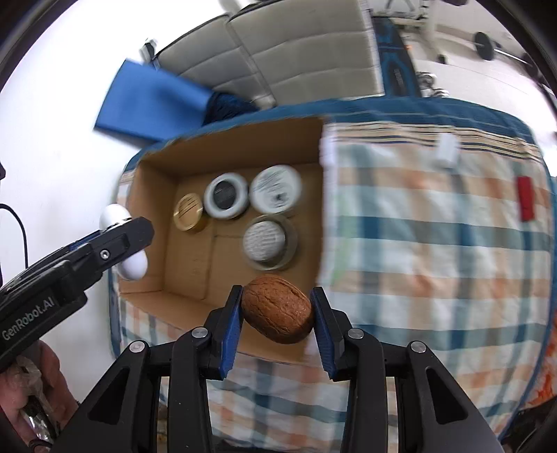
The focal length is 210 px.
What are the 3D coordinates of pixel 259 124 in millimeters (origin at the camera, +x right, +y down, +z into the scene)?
(-19, -133, 229)

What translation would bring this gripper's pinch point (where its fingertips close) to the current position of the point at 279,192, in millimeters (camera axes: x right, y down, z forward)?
(3, -94, 147)

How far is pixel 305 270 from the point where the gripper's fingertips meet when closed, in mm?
169

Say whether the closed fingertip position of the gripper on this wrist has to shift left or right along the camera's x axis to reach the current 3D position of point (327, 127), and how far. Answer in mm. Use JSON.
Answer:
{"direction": "right", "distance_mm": 51}

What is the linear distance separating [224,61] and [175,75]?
0.240 meters

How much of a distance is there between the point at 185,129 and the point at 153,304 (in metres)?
0.684

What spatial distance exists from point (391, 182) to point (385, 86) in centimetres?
108.6

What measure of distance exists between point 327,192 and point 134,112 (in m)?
0.760

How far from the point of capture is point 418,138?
0.240 metres

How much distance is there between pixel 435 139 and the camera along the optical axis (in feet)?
0.746

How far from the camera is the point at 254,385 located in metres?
0.296

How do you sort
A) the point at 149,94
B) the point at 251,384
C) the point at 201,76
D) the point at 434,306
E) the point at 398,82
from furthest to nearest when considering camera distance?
1. the point at 398,82
2. the point at 201,76
3. the point at 149,94
4. the point at 251,384
5. the point at 434,306

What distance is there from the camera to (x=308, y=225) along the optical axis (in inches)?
11.77

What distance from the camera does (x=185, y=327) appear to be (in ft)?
0.770

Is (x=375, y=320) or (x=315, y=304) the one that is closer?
(x=315, y=304)

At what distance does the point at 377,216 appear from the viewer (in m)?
0.266

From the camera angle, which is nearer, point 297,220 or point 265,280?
point 265,280

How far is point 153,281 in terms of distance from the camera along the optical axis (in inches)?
14.58

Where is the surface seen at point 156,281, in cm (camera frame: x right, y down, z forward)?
(-24.1, 8.9, 37.9)

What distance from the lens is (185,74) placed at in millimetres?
650

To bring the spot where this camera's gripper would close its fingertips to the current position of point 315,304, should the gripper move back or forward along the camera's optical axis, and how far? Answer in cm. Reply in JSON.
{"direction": "back", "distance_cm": 2.9}

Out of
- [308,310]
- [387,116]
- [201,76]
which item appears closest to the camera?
[308,310]

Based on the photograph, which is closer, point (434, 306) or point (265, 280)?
point (265, 280)

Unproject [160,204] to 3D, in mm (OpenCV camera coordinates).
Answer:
(-231, -65, 381)

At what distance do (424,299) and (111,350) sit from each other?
0.931 metres

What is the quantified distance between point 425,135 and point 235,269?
1.197 ft

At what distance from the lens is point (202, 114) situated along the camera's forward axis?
2.424 feet
